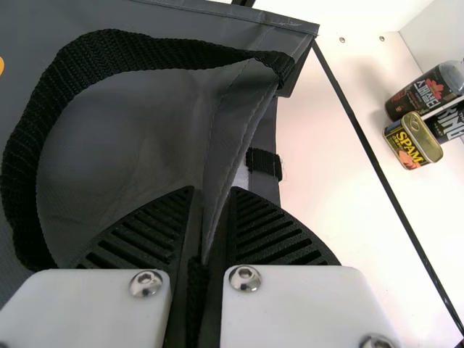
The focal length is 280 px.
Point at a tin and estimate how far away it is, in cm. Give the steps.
Pixel: (411, 141)
Endpoints: (398, 120), (427, 164)
Span in pixels = sqrt((427 - 398)^2 + (164 - 120)^2) = 53 px
True span: about 9.2 cm
Distance = focal length * true span / span in pixels = 280 * 9.2 / 53 = 48.6 cm
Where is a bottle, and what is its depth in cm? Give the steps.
Pixel: (440, 85)
Endpoints: (420, 77), (437, 107)
Span in pixels = sqrt((437 - 420)^2 + (107 - 77)^2) = 34 px
True span: about 6.1 cm
Distance = focal length * true span / span in pixels = 280 * 6.1 / 34 = 50.2 cm
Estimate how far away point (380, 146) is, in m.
0.517
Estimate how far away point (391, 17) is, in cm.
60.9
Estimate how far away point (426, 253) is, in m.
0.472
